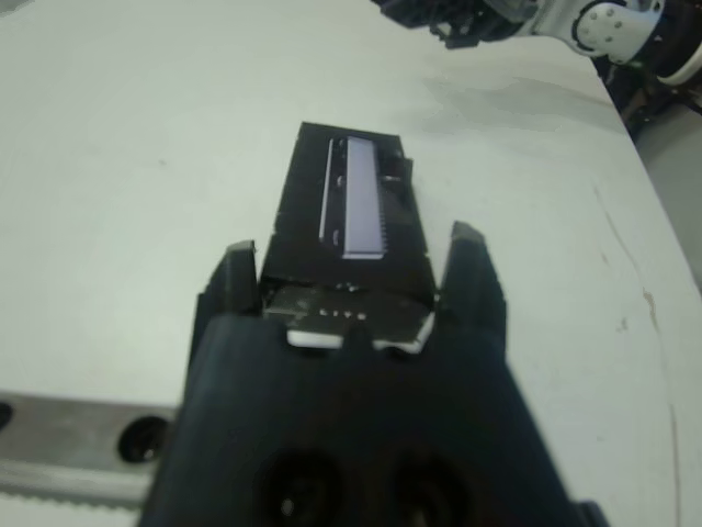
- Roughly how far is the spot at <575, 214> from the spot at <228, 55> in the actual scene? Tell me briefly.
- About 378 mm, straight-line.
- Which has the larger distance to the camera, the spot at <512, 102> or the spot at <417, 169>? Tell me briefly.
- The spot at <512, 102> is deeper.
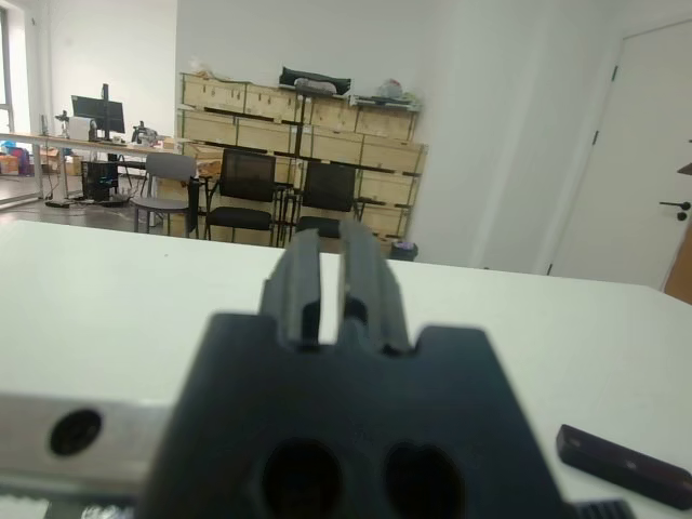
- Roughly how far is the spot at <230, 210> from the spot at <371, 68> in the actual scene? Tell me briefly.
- About 1759 mm, straight-line.
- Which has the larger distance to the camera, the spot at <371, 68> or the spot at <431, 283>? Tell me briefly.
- The spot at <371, 68> is deeper.
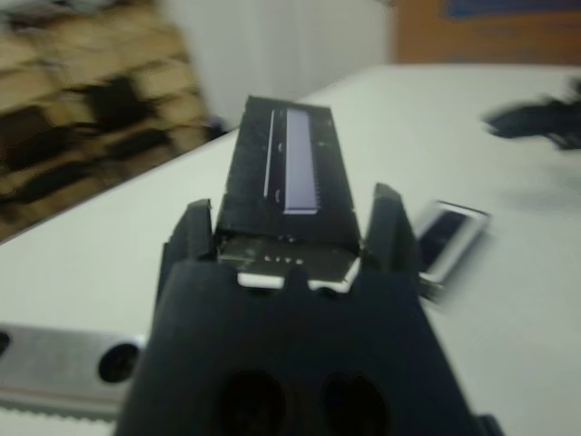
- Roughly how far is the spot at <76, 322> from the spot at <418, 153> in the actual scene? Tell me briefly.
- About 499 mm, straight-line.
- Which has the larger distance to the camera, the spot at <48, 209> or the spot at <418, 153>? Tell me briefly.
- The spot at <48, 209> is deeper.
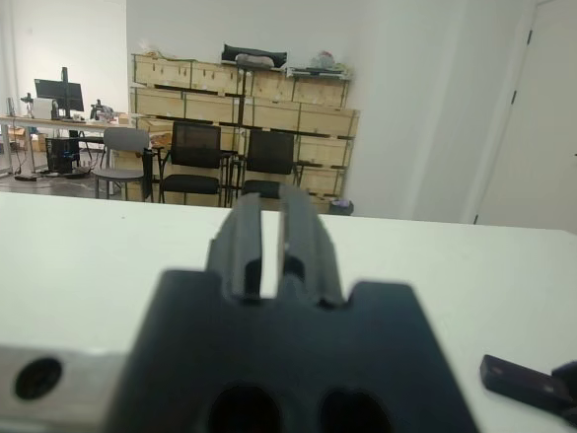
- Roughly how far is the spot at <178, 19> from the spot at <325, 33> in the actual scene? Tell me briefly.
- About 1381 mm, straight-line.
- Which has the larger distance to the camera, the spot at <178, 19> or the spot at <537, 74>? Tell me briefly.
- The spot at <178, 19> is deeper.
